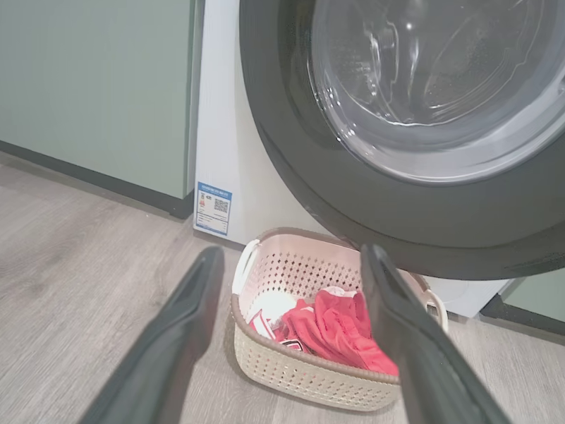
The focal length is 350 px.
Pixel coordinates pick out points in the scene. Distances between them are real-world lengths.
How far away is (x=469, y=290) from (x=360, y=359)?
0.335 meters

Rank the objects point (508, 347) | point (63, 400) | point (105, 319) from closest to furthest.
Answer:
point (63, 400), point (105, 319), point (508, 347)

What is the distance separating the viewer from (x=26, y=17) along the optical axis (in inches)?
23.28

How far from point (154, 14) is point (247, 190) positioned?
30.4 cm

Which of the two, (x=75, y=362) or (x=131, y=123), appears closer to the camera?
(x=75, y=362)

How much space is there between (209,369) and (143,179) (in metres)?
0.398

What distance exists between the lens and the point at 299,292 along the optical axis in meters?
0.655

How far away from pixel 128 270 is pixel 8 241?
23.9 cm

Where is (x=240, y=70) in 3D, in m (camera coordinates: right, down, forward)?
(-0.061, -0.208, 0.528)

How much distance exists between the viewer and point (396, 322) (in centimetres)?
7.4

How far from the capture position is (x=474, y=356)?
65.5 cm

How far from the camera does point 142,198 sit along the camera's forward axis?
31.99 inches

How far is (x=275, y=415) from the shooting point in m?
0.499

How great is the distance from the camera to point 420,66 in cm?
49.6

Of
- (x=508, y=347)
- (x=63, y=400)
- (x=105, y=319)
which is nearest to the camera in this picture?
(x=63, y=400)

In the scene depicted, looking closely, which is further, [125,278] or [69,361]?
[125,278]

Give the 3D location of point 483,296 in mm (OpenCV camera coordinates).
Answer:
(400, 167, 650)

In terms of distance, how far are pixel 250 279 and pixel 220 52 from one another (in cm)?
34.8

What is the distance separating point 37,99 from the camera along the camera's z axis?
67.6 cm

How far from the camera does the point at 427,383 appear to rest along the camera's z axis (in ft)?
0.200

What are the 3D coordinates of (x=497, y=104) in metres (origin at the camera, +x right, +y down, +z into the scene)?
(0.305, -0.153, 0.479)

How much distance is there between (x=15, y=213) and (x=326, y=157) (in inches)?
26.39
